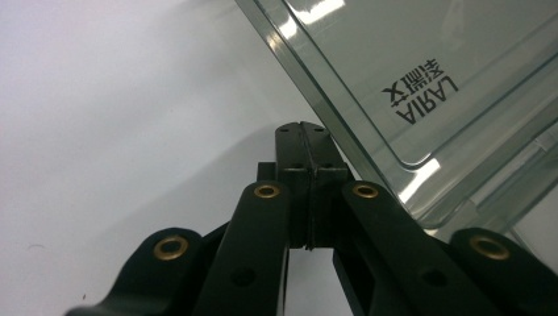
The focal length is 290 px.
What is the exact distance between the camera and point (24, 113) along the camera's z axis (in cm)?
10.0

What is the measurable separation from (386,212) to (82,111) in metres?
0.107

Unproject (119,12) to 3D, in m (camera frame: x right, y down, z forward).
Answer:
(-0.064, -0.059, 0.114)

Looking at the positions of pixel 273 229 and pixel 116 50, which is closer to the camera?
pixel 273 229

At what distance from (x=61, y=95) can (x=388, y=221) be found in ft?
0.384

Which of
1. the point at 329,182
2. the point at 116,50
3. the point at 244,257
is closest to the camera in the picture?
the point at 244,257

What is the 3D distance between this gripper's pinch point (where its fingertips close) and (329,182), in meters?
0.028

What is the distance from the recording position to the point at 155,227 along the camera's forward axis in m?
0.097

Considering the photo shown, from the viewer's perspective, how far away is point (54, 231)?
9.2 centimetres

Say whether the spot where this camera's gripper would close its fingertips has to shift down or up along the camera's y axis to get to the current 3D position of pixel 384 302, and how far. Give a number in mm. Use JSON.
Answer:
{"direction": "down", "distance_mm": 26}

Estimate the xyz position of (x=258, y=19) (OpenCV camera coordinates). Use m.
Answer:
(-0.009, -0.061, 0.126)

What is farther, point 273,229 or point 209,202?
point 209,202

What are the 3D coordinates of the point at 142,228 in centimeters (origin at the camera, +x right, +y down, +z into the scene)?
(-4.6, 2.4, 9.6)

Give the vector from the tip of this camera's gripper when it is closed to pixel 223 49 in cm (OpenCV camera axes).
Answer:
(-3.3, -4.7, 0.5)

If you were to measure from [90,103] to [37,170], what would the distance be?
28 mm

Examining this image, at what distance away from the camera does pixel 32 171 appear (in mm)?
95

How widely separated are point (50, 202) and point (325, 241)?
9.1cm

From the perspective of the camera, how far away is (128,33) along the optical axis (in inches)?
4.43

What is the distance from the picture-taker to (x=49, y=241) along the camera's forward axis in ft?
0.299

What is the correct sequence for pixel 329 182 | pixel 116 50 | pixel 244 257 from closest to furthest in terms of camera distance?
pixel 244 257 < pixel 329 182 < pixel 116 50

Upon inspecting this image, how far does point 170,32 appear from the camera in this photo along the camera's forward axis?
115mm

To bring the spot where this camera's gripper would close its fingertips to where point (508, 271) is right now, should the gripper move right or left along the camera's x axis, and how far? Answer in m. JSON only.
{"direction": "right", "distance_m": 0.034}

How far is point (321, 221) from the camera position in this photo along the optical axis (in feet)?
0.282

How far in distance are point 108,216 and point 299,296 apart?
2.77 inches

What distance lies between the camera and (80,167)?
98 mm

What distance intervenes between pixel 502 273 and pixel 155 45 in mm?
128
